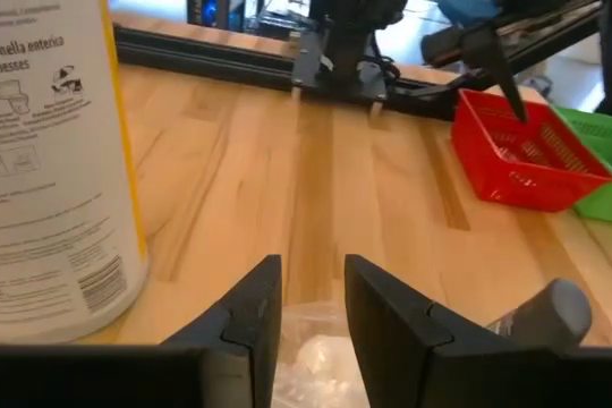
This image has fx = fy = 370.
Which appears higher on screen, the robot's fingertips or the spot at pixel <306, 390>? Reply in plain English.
The robot's fingertips are higher in the shot.
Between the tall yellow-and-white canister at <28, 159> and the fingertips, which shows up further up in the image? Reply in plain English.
In the image, the tall yellow-and-white canister at <28, 159> appears further up.
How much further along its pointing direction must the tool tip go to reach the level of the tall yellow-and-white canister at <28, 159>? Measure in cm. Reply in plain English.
Still 3.6 cm.
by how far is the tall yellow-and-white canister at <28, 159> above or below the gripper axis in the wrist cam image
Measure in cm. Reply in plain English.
Nudge it 2.6 cm up.
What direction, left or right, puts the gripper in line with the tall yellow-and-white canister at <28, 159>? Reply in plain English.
The answer is left.
